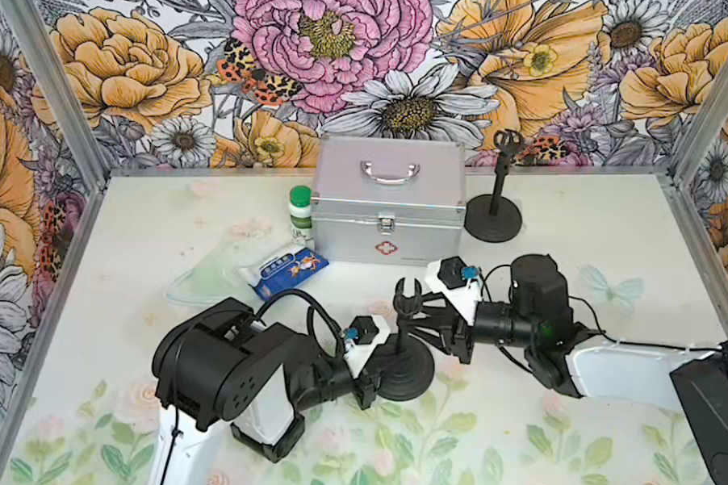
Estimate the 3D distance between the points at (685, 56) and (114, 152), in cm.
109.5
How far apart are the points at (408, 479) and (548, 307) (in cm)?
33.0
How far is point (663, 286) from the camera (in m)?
1.070
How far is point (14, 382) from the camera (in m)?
0.992
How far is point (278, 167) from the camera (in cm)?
128.2
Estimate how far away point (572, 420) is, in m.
0.908
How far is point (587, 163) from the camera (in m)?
1.280
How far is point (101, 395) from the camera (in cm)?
93.9
